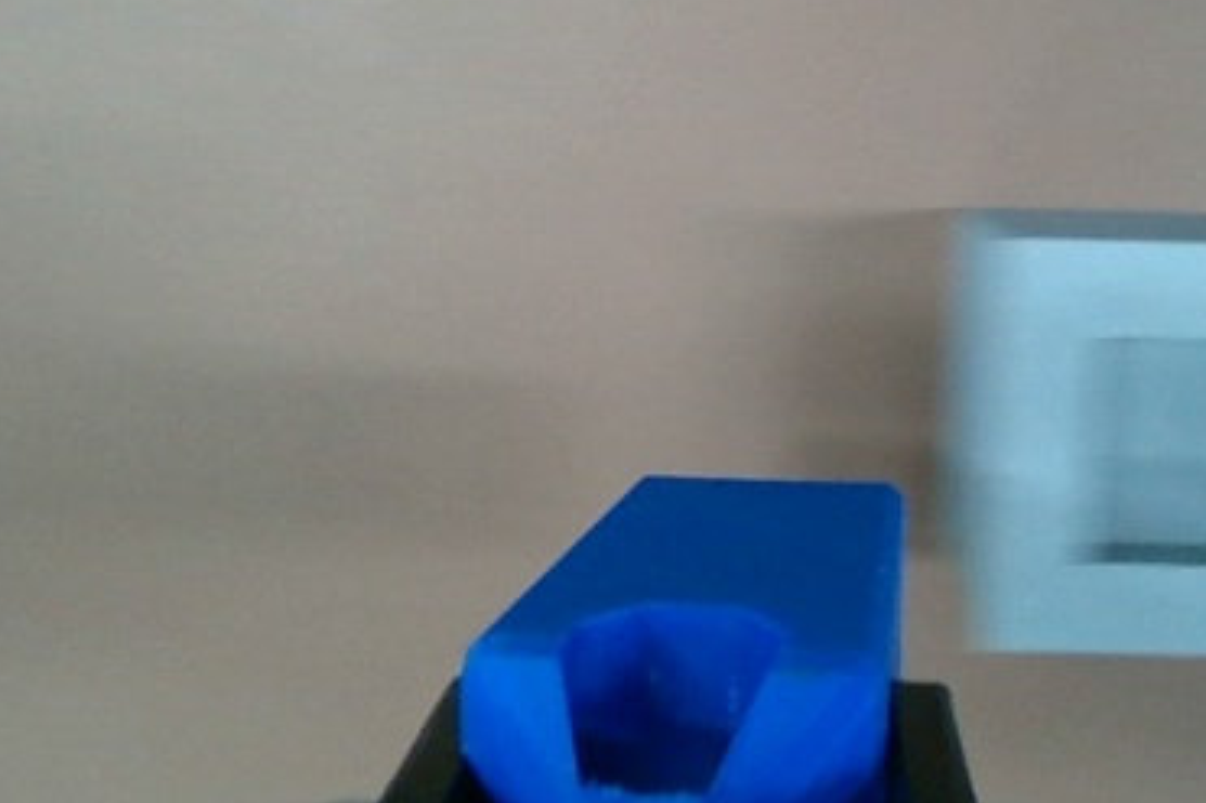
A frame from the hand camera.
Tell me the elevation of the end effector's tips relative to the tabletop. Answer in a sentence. To bring its tips level with the tabletop, the hand must descend 18.1 cm.
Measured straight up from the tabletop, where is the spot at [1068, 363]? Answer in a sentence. The spot at [1068, 363] is 7.4 cm above the tabletop.
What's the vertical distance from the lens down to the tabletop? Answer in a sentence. The lens's height over the tabletop is 32.7 cm.
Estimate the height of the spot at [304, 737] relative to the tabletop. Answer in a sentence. The spot at [304, 737] is 0.0 cm above the tabletop.
